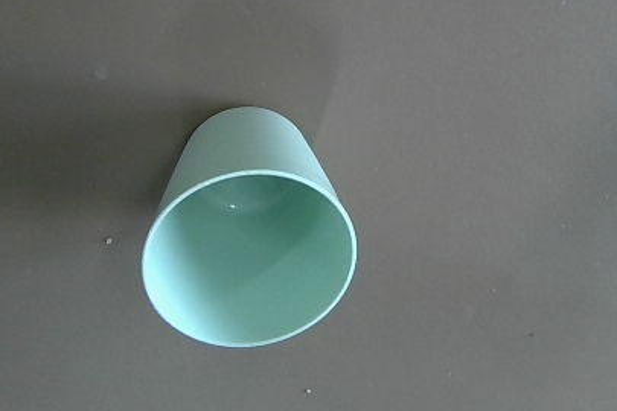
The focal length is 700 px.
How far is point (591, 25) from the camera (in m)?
0.335
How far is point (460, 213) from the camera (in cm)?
36.5
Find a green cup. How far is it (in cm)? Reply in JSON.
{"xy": [250, 247], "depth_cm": 31.6}
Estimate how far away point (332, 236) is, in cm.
27.9
